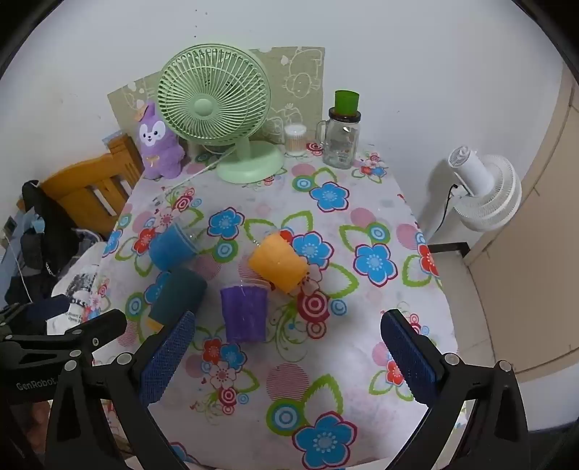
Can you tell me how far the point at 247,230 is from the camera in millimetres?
417

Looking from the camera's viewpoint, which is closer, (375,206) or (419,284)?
(419,284)

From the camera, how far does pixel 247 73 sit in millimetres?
267

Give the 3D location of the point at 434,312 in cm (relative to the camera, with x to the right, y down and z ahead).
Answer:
(24.8, 11.0, 30.5)

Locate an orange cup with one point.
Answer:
(279, 262)

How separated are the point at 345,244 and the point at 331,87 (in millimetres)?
414

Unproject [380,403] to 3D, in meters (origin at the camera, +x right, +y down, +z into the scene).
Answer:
(0.131, 0.219, 0.237)

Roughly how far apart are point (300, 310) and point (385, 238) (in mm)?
211

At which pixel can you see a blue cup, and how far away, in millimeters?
(173, 246), 339 millimeters

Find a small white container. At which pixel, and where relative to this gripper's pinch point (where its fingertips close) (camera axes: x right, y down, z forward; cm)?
(295, 139), offset (1.8, -30.6, 38.1)

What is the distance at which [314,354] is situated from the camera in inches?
11.36

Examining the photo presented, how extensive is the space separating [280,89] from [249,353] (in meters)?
0.58

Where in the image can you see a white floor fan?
(481, 188)

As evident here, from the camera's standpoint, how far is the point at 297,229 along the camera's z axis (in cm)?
41.3

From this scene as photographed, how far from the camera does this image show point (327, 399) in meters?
0.25

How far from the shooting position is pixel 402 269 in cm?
35.6

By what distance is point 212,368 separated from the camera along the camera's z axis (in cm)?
27.9

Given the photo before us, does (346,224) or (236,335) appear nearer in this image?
(236,335)

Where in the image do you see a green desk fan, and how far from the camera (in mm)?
(217,112), 312 mm

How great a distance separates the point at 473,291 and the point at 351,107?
1.36 metres

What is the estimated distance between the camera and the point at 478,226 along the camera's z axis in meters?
0.51

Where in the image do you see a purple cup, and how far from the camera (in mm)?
(244,313), 267 mm

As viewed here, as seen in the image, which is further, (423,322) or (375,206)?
(375,206)
